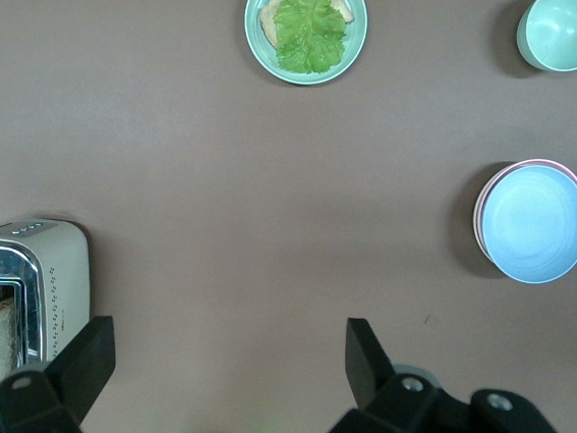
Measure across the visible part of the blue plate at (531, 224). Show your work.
True size: about 21.1 cm
Edges: (524, 161), (524, 282)
Size in the image = 282 - 161 = 121 px
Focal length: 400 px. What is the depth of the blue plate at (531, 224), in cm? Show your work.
Distance = focal length * true size / size in the image = 400 * 21.1 / 121 = 69.8 cm
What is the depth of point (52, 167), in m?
0.659
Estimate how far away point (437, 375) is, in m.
0.725
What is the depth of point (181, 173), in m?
0.669
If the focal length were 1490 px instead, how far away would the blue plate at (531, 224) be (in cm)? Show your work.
Distance = focal length * true size / size in the image = 1490 * 21.1 / 121 = 259.8 cm
